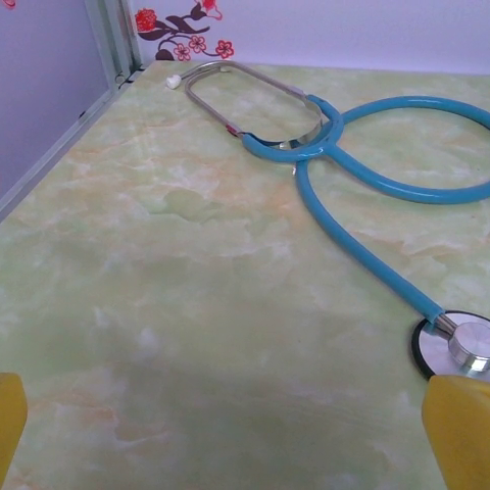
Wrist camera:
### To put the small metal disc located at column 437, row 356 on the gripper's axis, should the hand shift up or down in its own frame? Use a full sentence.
For pointing at the small metal disc located at column 437, row 356, the required vertical shift in the tool frame is down.

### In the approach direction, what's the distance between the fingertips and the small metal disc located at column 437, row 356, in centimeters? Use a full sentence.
Only counting the approach direction, the small metal disc located at column 437, row 356 is forward of the fingertip plane by 5.8 cm.

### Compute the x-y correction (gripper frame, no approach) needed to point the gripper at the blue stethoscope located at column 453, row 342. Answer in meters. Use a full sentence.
The alignment correction needed for the blue stethoscope located at column 453, row 342 in the end effector's frame is 0.098 m to the right and 0.046 m down.

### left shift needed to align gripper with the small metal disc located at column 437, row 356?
no

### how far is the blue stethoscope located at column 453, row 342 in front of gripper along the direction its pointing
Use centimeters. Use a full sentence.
The forward distance from the fingertips along the tool axis to the blue stethoscope located at column 453, row 342 is 6.0 cm.

